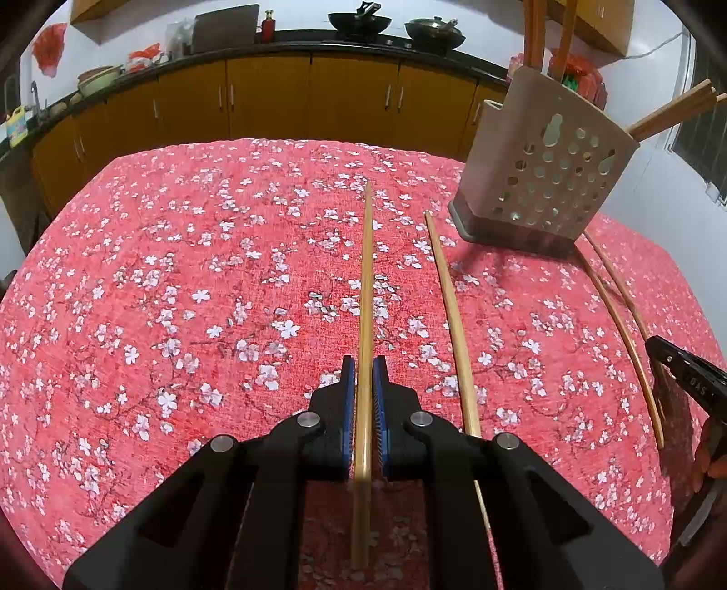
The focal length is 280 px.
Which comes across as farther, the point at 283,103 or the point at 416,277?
the point at 283,103

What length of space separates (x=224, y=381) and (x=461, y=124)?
1453 millimetres

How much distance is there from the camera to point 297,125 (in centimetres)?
110.6

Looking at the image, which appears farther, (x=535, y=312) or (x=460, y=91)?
(x=460, y=91)

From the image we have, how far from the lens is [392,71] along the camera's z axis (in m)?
0.930

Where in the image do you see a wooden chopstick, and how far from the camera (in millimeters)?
(365, 282), 162 millimeters

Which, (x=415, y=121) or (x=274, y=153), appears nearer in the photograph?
(x=274, y=153)

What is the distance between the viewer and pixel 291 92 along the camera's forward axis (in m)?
0.972

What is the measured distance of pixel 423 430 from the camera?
0.230ft

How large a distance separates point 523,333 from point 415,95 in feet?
4.195

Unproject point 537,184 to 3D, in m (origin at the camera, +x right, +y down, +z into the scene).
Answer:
(0.129, -0.081, 0.166)

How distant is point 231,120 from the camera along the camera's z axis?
1.024 meters

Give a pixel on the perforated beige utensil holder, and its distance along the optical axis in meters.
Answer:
(545, 181), 0.163 meters

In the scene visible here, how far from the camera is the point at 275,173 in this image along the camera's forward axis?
0.240m

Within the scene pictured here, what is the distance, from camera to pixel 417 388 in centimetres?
12.9

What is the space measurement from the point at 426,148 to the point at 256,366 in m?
1.406

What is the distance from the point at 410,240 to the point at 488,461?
0.532ft

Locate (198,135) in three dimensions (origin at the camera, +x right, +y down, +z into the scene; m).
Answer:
(-0.807, -0.782, 1.042)

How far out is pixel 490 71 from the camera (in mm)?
1255

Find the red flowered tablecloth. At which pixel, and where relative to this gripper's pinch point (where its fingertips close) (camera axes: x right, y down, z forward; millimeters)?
(181, 317), offset (-100, -22, 2)
